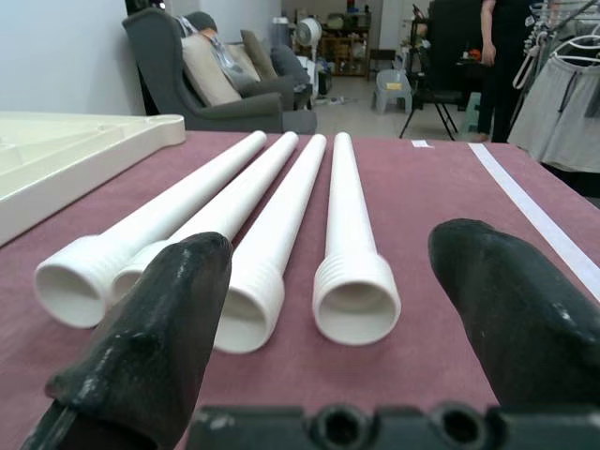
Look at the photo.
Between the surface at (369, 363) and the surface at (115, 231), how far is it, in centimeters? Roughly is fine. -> Around 17 cm.
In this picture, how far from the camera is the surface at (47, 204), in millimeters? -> The surface at (47, 204) sits about 350 mm away.
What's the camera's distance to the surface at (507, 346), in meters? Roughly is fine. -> Roughly 0.07 m.
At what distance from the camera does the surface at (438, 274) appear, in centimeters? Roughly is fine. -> Roughly 10 cm.
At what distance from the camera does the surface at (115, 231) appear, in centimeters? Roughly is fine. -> Approximately 24 cm.
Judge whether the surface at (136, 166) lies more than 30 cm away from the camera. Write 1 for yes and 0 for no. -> 1
